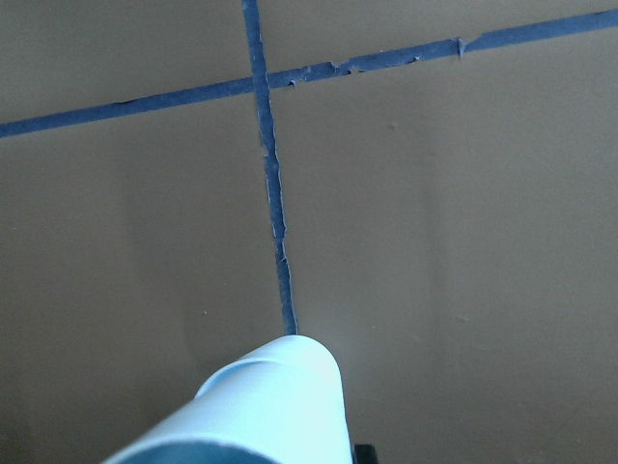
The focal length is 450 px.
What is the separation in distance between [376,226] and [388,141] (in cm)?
5.4

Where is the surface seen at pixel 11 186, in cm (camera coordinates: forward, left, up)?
(32.8, 22.0, 3.3)

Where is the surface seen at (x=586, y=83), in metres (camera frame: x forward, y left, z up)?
(0.261, -0.162, 0.086)

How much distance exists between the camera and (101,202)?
1.037ft

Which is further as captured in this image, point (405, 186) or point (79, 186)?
point (79, 186)

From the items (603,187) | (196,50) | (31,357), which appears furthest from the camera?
(31,357)

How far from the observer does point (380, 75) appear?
0.921ft

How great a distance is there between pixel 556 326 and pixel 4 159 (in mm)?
394

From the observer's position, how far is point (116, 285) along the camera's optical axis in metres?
0.317

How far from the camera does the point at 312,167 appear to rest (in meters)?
0.290

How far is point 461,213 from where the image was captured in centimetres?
27.6

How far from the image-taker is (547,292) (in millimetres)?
270

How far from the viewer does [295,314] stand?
29.6 centimetres

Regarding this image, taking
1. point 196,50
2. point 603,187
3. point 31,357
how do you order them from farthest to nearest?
point 31,357, point 196,50, point 603,187

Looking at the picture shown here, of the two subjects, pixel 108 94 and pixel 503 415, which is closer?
pixel 503 415

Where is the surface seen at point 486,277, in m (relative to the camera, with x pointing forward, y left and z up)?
(0.275, -0.108, -0.029)

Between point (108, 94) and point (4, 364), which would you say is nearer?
point (108, 94)

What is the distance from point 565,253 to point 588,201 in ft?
0.110

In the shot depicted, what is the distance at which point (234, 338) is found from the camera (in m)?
0.304

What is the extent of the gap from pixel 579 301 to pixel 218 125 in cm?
25.2

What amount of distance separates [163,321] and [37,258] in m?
0.108

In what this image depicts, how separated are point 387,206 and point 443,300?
68 millimetres

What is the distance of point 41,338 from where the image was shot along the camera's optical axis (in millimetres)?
329
